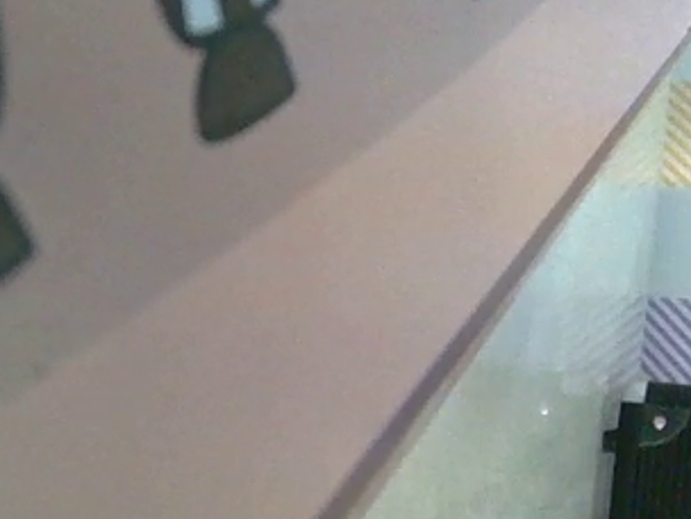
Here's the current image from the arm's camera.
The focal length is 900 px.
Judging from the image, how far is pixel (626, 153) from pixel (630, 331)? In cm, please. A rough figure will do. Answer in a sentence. As the crow flies, pixel (626, 153) to pixel (630, 331) is 12 centimeters.
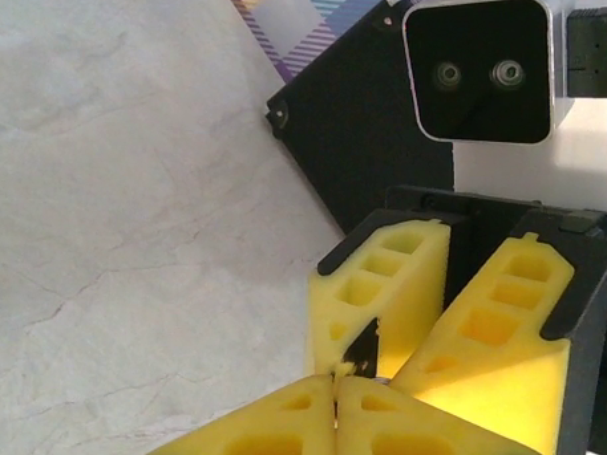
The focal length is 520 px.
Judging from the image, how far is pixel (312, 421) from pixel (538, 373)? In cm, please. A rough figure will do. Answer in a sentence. As the crow flies, pixel (312, 421) to pixel (538, 373) is 5 centimeters.
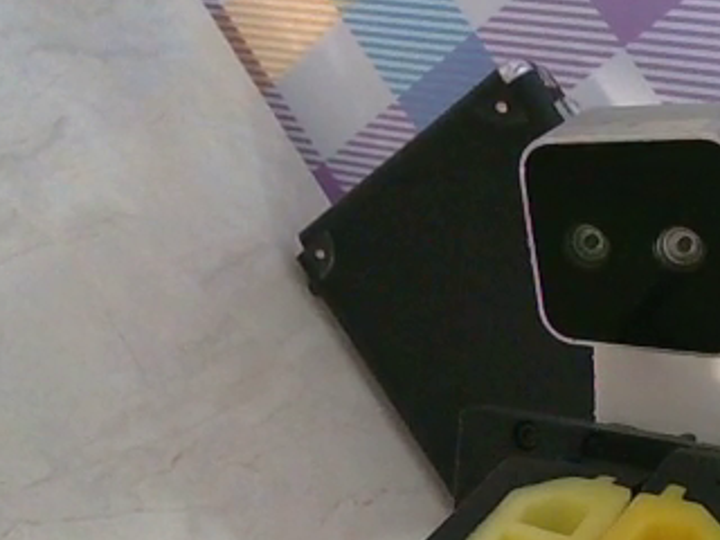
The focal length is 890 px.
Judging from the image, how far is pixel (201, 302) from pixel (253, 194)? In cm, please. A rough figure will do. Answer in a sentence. As the crow flies, pixel (201, 302) to pixel (253, 194) is 14 centimeters.
